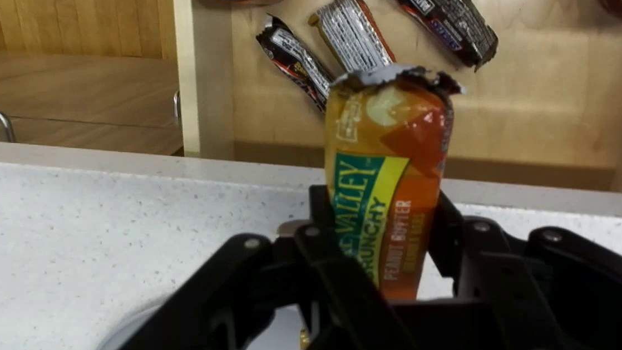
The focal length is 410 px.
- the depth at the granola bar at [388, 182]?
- About 0.138 meters
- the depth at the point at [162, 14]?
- About 1.035 meters
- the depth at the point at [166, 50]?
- About 1.067 meters
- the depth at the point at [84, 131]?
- About 0.417 meters
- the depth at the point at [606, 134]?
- About 0.350 meters
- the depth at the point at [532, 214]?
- About 0.223 meters
